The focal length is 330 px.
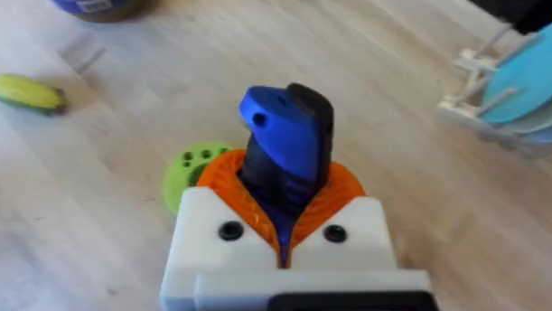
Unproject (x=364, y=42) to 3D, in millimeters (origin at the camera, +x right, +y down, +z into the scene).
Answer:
(117, -150, 434)

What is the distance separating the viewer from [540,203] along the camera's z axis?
367 millimetres

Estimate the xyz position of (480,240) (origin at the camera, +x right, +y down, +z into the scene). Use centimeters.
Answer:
(21.7, 9.1, 35.3)

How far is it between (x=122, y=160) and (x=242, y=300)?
0.320 m

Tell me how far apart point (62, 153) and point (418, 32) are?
18.39 inches

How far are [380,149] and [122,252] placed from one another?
30.3 cm

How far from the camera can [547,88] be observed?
0.985 ft

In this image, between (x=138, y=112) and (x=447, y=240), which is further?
(x=138, y=112)

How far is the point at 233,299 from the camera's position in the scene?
0.103 meters

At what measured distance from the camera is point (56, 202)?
1.172ft

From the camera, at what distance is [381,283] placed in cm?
10.7

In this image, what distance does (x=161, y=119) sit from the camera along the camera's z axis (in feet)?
1.289

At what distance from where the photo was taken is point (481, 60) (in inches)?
16.05

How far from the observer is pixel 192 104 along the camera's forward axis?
0.401 meters

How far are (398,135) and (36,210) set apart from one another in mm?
411

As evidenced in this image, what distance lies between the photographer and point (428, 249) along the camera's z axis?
350 millimetres

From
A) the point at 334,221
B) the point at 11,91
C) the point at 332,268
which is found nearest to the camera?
the point at 332,268

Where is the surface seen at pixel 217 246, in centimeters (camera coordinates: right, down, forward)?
(-2.2, 3.5, 12.6)

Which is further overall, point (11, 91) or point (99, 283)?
point (11, 91)

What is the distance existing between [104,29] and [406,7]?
0.410 m

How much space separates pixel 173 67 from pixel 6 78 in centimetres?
18.4

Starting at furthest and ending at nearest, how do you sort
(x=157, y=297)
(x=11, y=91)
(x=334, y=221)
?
(x=11, y=91) > (x=157, y=297) > (x=334, y=221)

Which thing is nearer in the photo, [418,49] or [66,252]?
[66,252]
